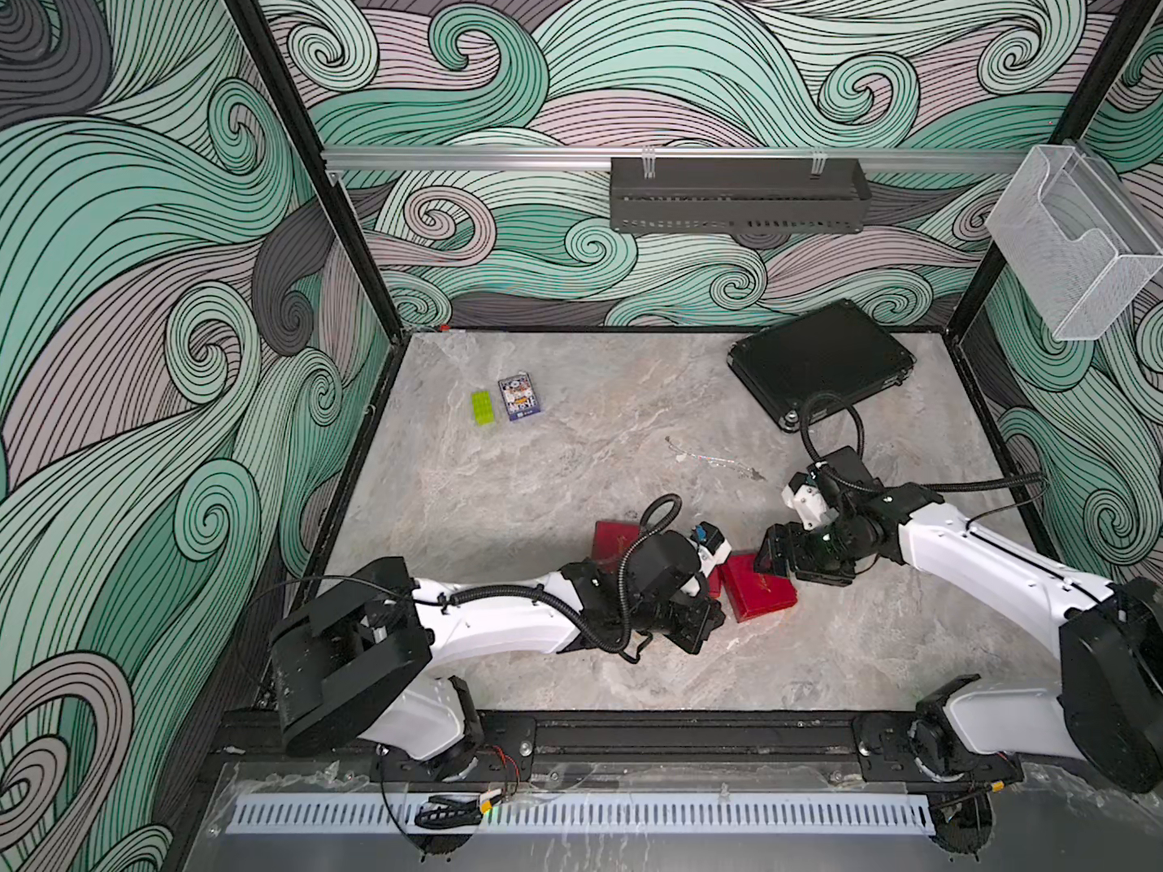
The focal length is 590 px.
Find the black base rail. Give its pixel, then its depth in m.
(873, 748), 0.736 m
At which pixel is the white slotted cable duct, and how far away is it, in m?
(724, 813), 0.709 m
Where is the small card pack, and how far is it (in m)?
(519, 396), 1.104 m
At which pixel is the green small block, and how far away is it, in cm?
(483, 409), 108.7 cm
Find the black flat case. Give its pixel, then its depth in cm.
(818, 356), 112.2 cm
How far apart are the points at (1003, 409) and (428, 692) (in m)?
1.077
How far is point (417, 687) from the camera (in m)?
0.563
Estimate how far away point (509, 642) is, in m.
0.527
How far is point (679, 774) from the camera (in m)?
0.737
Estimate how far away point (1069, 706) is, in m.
0.452
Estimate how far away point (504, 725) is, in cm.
76.0
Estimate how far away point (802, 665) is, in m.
0.818
